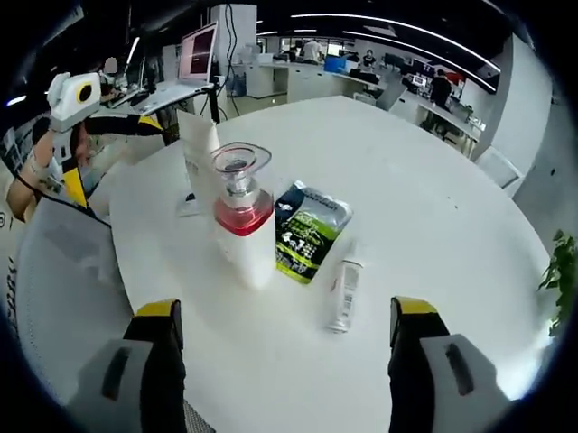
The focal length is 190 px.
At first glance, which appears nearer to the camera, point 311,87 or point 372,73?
point 372,73

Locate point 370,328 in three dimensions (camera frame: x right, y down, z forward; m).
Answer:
(0.101, 0.134, 0.184)

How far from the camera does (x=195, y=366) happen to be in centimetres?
14.6

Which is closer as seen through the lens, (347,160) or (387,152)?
(347,160)

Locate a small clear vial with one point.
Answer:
(343,293)

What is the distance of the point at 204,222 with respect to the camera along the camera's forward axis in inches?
11.16

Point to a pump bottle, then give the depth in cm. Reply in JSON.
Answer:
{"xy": [242, 216], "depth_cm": 12.5}

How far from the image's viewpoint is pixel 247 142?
1.507 ft

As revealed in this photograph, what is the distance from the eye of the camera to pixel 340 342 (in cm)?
17.5

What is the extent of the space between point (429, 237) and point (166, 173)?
56.2cm

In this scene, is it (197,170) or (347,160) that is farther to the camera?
(347,160)

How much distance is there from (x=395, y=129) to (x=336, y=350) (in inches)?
30.45

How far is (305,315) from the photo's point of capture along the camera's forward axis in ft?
0.65

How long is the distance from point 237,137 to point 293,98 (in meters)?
2.65

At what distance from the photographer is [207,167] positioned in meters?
0.13

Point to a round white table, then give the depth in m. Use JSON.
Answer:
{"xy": [433, 198], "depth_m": 0.346}

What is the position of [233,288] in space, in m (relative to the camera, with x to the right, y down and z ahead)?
(-0.065, 0.088, 0.218)

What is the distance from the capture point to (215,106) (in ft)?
2.29

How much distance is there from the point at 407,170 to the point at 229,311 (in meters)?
0.49

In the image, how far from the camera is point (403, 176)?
392 millimetres
